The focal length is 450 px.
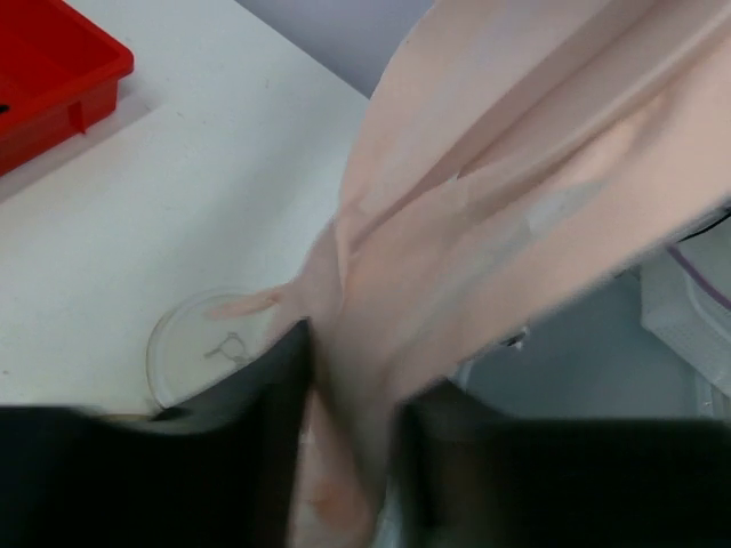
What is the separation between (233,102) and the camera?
1.969 ft

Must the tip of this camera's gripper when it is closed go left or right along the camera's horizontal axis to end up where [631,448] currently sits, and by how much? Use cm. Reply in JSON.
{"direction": "right", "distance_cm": 2.5}

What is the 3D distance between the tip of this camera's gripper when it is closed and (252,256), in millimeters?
374

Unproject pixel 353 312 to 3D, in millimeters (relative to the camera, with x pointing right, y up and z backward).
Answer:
(-3, -10, -126)

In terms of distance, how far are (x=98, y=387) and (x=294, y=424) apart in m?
0.338

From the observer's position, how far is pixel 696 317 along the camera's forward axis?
664 mm

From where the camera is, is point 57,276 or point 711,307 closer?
point 57,276

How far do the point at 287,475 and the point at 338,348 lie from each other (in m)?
0.037

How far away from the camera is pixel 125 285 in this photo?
42.5 centimetres

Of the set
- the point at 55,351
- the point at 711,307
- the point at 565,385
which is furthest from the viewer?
the point at 711,307

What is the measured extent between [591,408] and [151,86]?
71.9 cm

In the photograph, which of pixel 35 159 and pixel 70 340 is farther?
pixel 35 159

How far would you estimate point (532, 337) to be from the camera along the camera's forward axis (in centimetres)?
63.3

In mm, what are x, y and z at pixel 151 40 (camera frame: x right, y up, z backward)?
(-283, 315, -588)

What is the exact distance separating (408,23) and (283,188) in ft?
1.114

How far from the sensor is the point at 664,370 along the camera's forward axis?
0.732m

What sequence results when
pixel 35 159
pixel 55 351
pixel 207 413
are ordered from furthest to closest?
pixel 35 159 > pixel 55 351 > pixel 207 413

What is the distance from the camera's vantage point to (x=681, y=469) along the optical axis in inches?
1.22

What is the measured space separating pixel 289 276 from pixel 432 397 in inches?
17.24

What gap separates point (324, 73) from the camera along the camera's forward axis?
718mm

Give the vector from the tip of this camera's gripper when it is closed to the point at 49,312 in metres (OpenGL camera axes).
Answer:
(-0.269, -0.013, -0.237)

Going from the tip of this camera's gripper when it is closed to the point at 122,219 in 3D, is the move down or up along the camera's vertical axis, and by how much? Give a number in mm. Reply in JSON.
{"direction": "up", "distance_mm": 76}

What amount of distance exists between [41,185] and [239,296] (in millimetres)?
219

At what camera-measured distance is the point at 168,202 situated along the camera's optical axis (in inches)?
19.16

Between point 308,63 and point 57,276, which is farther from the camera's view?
point 308,63

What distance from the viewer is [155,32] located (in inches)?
23.58

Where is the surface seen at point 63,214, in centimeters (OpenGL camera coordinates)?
(-29.3, 6.1, -43.1)
